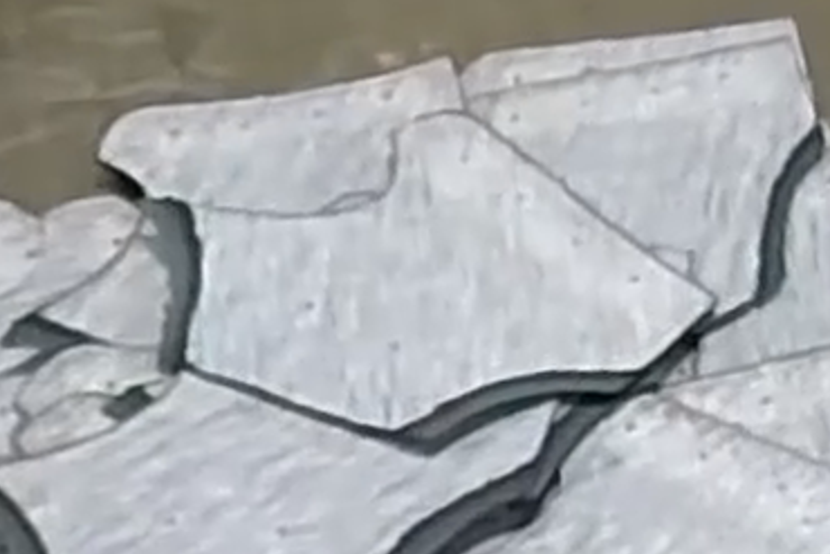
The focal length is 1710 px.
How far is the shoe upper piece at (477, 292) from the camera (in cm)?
46.7
